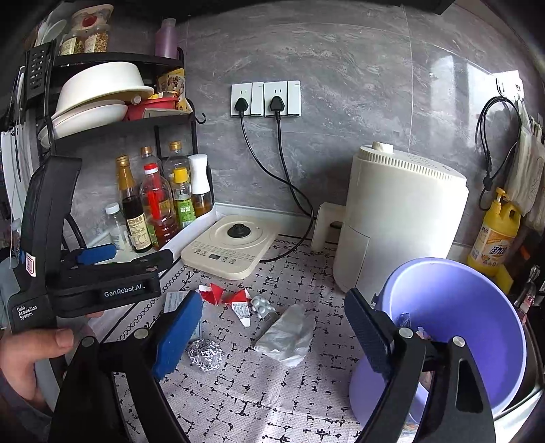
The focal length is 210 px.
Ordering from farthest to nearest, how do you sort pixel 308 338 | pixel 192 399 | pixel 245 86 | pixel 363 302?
pixel 245 86
pixel 308 338
pixel 192 399
pixel 363 302

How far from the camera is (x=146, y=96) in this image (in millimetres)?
303

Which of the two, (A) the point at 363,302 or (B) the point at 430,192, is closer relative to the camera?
(A) the point at 363,302

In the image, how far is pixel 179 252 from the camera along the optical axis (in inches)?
18.59

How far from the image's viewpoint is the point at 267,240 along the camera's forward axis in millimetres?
483

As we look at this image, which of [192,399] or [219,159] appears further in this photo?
[219,159]

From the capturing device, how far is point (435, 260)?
0.187 m

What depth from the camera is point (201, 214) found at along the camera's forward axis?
0.553 metres

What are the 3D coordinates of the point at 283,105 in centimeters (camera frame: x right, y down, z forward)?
(2.6, -29.1, 41.0)

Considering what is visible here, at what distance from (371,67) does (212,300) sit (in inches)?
23.26

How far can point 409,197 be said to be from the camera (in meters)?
0.228

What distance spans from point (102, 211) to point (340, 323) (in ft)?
2.046

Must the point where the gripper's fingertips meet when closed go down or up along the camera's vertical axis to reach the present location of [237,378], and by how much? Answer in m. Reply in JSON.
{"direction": "down", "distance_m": 0.160}

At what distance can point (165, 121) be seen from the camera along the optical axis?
1.273 feet

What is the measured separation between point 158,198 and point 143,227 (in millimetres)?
94

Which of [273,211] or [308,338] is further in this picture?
[273,211]

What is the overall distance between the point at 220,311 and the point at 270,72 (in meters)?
0.528

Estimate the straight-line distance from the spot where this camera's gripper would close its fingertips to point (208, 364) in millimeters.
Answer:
192

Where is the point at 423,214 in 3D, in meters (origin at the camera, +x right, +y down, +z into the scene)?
(0.203, -0.026, 0.227)

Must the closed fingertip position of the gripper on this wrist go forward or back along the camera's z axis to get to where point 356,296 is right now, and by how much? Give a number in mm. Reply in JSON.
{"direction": "back", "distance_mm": 27}

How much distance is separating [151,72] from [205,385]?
72.8cm

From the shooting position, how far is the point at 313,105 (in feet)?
1.333

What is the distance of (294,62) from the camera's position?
36.3 centimetres

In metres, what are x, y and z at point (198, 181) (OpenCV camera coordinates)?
(-0.194, -0.136, 0.514)

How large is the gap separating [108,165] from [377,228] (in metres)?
0.635

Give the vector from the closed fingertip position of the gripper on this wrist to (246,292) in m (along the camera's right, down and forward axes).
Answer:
(-0.046, 0.068, 0.233)

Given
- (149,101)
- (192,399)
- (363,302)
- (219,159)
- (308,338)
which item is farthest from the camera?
(219,159)
